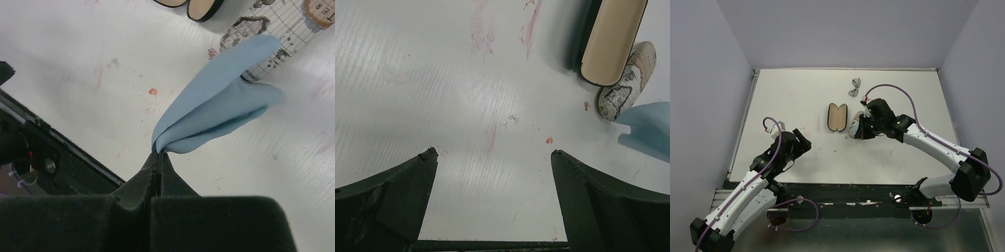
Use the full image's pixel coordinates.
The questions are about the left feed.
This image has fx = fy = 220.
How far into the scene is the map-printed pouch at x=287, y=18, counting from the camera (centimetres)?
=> Roughly 18.4 centimetres.
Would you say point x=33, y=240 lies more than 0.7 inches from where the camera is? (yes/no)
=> Yes.
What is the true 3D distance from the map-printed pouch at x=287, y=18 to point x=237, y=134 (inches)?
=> Roughly 5.1 inches.
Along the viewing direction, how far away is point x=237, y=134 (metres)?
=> Roughly 0.261 metres.
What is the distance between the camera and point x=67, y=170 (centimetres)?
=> Roughly 42.0 centimetres.
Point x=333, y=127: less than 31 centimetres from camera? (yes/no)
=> Yes.
